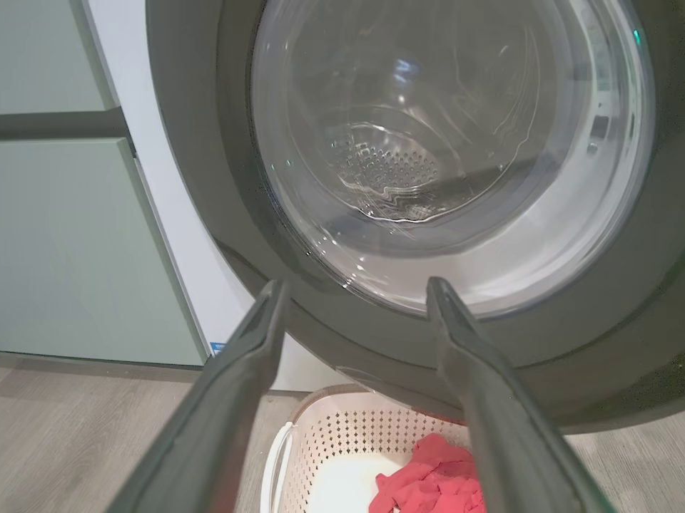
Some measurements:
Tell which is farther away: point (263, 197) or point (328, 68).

point (263, 197)

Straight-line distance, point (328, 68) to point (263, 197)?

149 millimetres

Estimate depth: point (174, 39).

293 millimetres

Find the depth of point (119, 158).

400 millimetres

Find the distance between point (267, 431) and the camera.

601 millimetres

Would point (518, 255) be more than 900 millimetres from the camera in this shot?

no

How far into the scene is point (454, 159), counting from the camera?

369 millimetres

